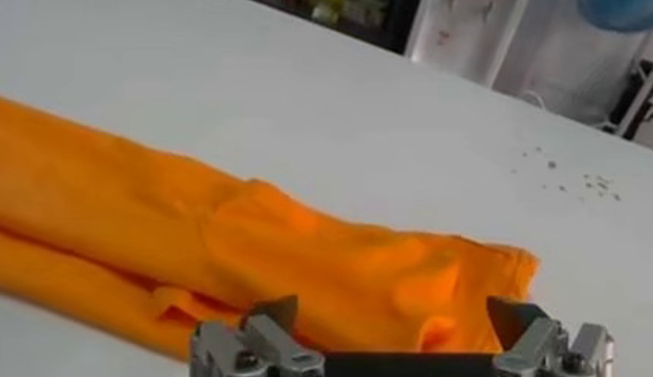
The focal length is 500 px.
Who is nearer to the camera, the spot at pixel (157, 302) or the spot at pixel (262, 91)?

the spot at pixel (157, 302)

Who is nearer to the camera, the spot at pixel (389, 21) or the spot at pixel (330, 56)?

the spot at pixel (330, 56)

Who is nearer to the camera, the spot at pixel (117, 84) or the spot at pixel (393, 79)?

the spot at pixel (117, 84)

